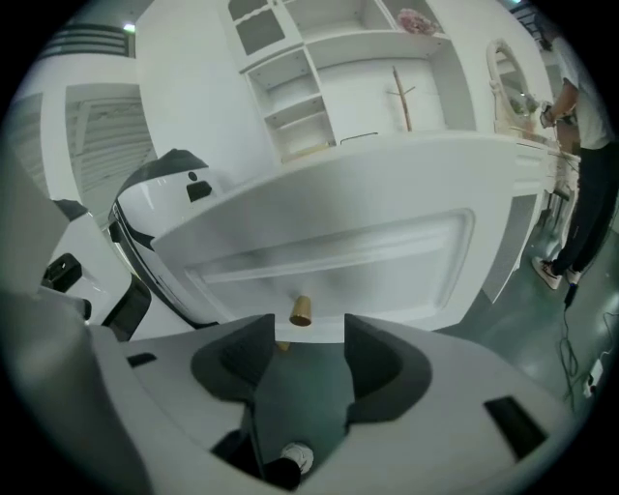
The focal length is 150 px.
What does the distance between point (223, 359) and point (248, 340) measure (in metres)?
0.02

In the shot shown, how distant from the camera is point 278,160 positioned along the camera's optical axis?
584 mm

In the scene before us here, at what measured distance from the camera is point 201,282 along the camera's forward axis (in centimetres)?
14.0

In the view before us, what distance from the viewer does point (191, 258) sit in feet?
0.38

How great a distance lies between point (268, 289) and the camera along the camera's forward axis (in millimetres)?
118

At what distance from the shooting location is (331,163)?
2.62 inches

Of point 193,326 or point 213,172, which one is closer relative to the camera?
point 193,326

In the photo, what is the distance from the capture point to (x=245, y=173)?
2.739 feet

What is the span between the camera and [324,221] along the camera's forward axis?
8.3 cm

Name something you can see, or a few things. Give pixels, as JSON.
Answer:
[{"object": "small brass knob", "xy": [302, 310]}]

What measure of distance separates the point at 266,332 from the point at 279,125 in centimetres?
88.2

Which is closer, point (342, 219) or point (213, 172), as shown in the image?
point (342, 219)

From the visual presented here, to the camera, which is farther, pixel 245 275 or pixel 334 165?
pixel 245 275

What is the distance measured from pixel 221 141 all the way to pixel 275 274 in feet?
3.56

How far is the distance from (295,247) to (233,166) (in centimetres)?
101.2

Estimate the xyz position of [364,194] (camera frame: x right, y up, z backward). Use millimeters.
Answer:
(28, 27, -71)

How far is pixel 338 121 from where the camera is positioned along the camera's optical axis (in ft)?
2.06

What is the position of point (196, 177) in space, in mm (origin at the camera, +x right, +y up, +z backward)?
(-561, 343, -582)
